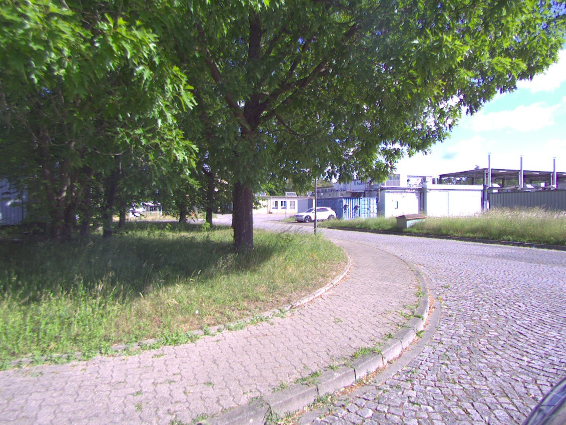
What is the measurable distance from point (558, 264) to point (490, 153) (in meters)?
52.3

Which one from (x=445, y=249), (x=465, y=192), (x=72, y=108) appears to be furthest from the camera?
(x=465, y=192)

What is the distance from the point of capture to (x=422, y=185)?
4676cm

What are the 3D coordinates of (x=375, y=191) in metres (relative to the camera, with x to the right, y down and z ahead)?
(11.35, -2.48, 46.30)

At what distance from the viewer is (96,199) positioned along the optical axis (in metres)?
12.3

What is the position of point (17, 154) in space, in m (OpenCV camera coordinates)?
(-6.28, -1.33, 8.41)

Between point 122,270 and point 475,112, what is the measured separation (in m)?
7.62

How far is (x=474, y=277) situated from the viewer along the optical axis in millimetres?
8421

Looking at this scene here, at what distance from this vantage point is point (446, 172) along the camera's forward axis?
63.1m

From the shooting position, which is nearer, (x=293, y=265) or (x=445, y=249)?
(x=293, y=265)

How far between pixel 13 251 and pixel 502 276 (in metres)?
11.7

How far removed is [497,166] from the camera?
57.4 m

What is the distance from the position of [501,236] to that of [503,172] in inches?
2038

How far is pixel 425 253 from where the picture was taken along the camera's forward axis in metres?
12.9

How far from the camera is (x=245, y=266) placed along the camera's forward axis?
760 cm

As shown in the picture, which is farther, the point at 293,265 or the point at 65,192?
the point at 65,192

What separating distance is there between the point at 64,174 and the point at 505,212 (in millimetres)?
20483

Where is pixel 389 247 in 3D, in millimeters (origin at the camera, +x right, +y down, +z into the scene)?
(4127, 1322, 14750)

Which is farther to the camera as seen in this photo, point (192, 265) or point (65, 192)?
point (65, 192)

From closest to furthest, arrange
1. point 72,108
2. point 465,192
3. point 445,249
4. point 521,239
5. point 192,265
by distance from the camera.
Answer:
point 72,108 < point 192,265 < point 445,249 < point 521,239 < point 465,192

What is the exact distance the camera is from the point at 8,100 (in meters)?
2.83

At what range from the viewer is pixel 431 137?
7.80 meters

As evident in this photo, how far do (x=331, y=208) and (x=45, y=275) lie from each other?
36.8 metres
